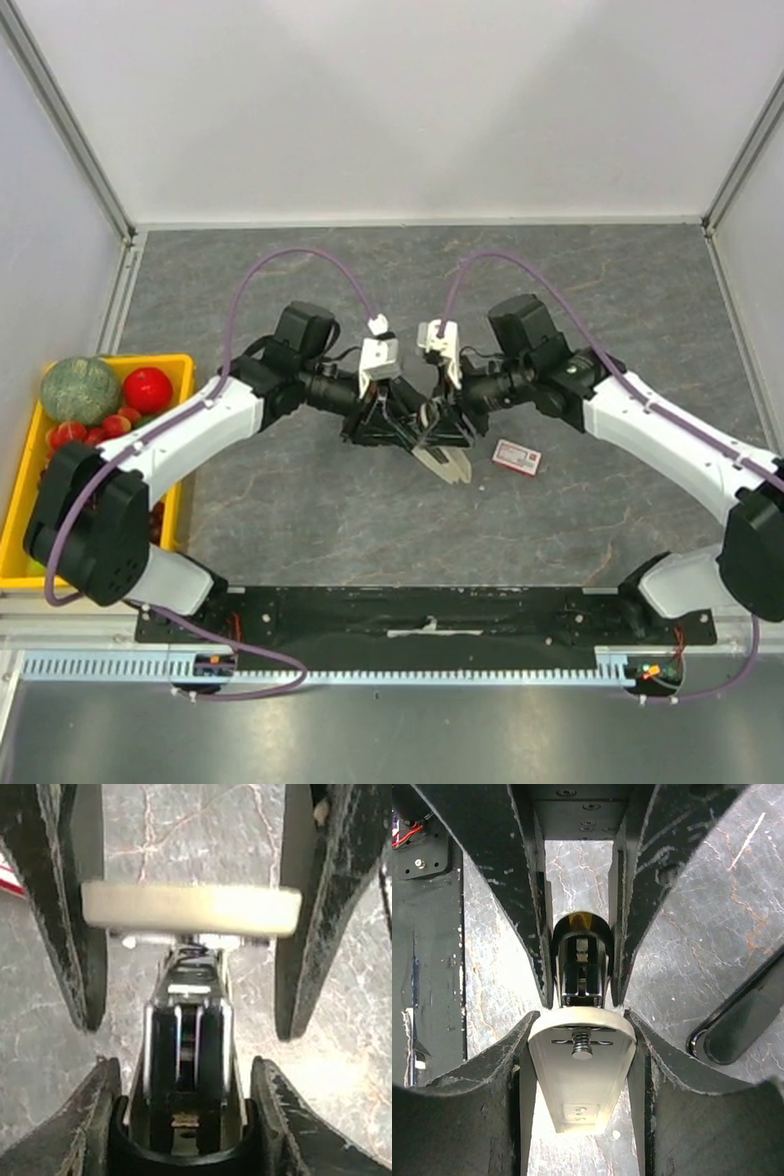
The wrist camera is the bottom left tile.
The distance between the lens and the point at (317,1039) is 13.2 in.
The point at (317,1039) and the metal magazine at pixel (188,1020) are 9.3 in apart.
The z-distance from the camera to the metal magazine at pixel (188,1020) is 4.3 in.
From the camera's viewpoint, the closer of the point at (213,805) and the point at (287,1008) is the point at (287,1008).
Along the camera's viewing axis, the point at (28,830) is 3.8 in out.
